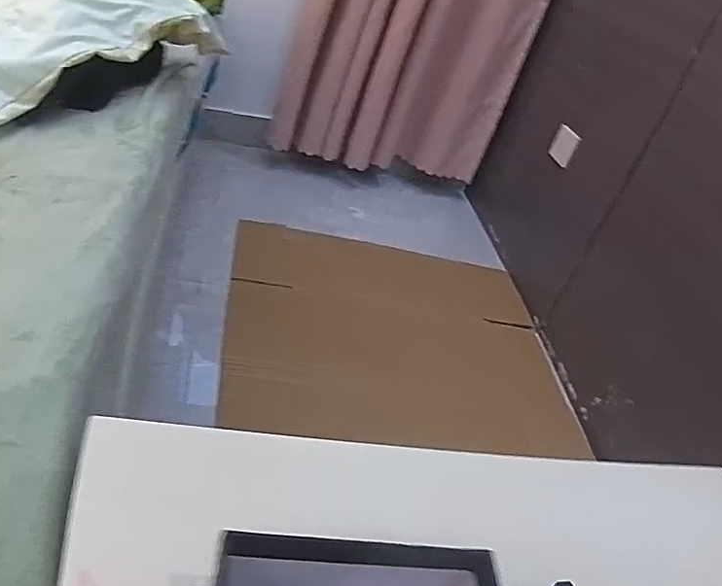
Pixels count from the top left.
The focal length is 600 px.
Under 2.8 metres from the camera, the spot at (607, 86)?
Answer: Yes
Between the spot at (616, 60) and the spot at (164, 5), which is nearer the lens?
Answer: The spot at (164, 5)
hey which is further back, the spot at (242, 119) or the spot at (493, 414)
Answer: The spot at (242, 119)
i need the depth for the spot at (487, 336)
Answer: Approx. 1.28 metres
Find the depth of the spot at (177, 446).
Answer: Approx. 0.28 metres
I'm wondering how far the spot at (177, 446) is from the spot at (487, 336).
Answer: Approx. 1.06 metres
